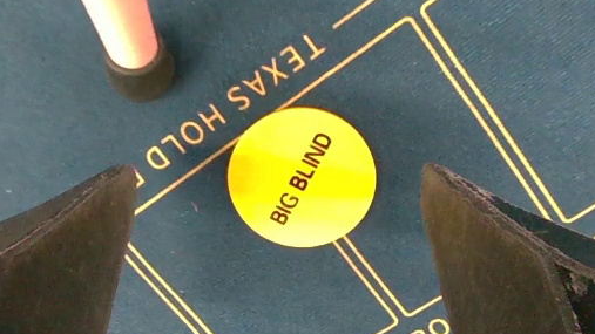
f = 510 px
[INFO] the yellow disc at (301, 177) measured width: 4.8 cm
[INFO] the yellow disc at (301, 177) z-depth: 16.7 cm
